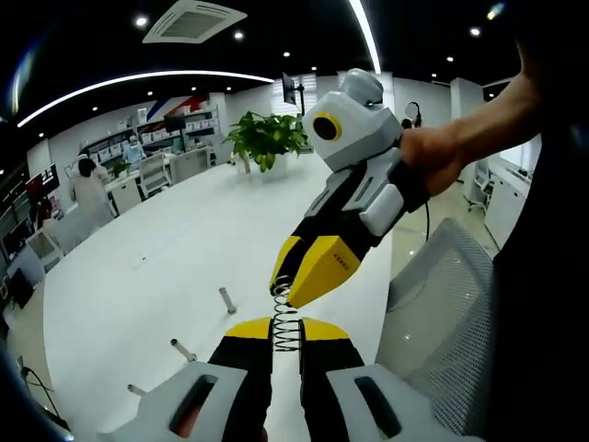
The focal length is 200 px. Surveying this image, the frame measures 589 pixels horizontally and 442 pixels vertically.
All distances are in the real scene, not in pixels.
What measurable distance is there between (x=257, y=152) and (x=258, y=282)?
582 millimetres

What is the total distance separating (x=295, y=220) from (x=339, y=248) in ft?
1.439

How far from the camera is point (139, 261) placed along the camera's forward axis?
422mm

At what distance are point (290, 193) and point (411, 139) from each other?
60.2cm

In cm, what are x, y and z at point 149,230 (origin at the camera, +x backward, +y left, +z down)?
(-57.2, 50.9, 0.2)

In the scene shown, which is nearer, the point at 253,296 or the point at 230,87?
the point at 253,296

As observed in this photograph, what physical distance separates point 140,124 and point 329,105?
5.989 metres

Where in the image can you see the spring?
(286,320)

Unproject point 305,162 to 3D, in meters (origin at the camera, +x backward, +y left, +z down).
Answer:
(-1.176, -0.094, -0.426)

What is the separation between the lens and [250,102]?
5.689 meters

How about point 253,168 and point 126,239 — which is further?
point 253,168

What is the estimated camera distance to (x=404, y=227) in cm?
193.5

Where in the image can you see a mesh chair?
(442, 305)

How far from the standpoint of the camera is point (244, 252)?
0.435 meters

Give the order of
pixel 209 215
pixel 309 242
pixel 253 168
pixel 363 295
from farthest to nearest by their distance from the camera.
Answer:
pixel 253 168
pixel 209 215
pixel 363 295
pixel 309 242

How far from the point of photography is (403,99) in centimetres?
357.8

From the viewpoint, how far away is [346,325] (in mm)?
261

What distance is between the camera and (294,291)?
0.109m

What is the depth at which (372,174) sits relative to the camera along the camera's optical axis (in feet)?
0.418
